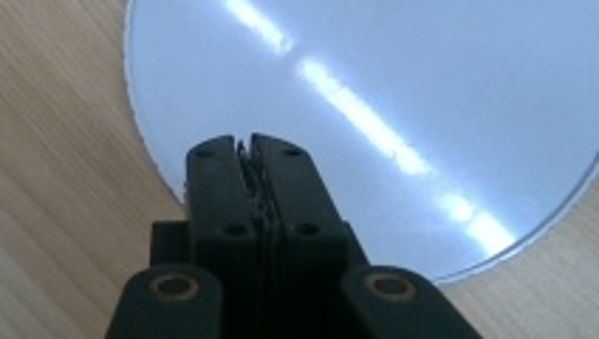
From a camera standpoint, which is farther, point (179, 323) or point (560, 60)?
point (560, 60)

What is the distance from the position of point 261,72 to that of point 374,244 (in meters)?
0.07

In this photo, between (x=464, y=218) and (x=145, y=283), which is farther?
(x=464, y=218)

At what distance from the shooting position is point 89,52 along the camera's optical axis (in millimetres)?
218

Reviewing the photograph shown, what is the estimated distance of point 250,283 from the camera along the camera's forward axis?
0.08 meters

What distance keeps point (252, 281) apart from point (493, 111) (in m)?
0.16

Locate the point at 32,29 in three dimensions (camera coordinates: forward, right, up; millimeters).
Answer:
(216, -100, 53)

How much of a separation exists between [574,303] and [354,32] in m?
0.12

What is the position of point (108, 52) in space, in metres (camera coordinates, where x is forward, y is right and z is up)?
(0.218, -0.070, 0.043)

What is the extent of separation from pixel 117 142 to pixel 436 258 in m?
0.12

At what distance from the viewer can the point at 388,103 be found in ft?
0.71

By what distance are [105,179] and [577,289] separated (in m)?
0.17

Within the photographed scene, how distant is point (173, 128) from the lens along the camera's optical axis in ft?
0.68

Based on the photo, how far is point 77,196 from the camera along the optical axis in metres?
0.22

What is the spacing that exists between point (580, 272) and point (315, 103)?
10.9cm

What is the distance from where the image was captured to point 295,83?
0.704 feet

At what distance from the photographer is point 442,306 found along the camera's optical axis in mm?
72

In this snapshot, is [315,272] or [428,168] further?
[428,168]

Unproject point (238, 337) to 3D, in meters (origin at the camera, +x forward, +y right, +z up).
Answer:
(0.083, -0.008, -0.023)

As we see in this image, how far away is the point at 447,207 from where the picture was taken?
0.714ft

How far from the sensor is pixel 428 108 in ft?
0.72
